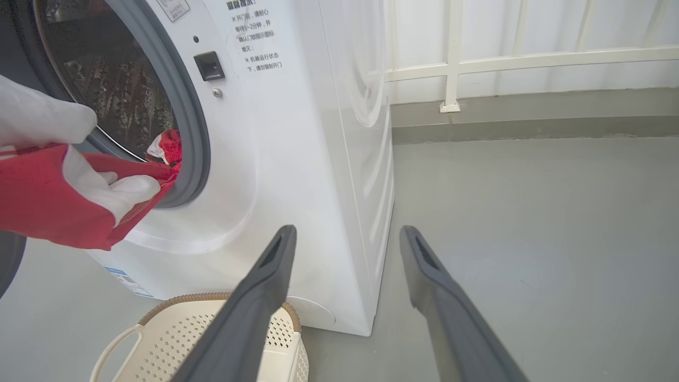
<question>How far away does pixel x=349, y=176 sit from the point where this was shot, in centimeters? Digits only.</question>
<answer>27.9</answer>
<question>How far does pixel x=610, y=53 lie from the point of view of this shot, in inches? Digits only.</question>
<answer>29.1</answer>
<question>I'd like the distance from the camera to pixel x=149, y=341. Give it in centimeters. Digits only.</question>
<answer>40.4</answer>
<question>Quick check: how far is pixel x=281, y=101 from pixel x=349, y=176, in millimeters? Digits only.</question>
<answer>111</answer>
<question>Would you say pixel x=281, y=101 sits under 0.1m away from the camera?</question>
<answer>No.</answer>
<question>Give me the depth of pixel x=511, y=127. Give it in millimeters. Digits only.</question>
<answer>815</answer>
